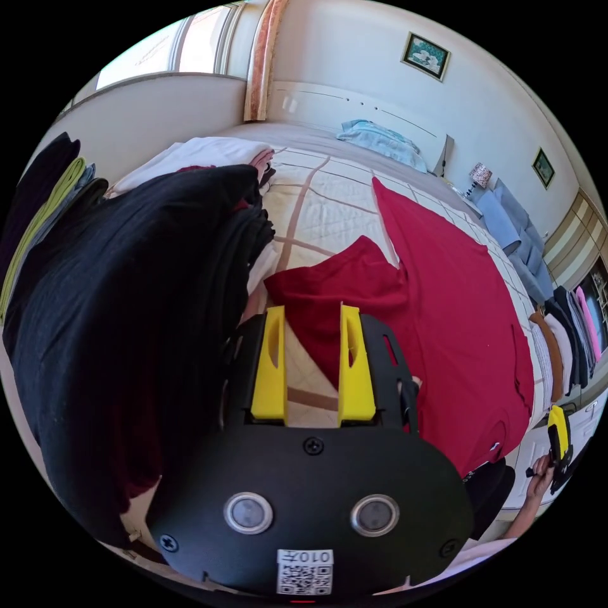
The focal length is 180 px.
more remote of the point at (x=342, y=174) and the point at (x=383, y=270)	The point at (x=342, y=174)
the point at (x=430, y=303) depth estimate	23cm
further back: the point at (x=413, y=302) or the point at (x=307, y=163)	The point at (x=307, y=163)
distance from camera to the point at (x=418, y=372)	17cm
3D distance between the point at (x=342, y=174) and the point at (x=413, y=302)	47cm
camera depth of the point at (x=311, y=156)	51cm
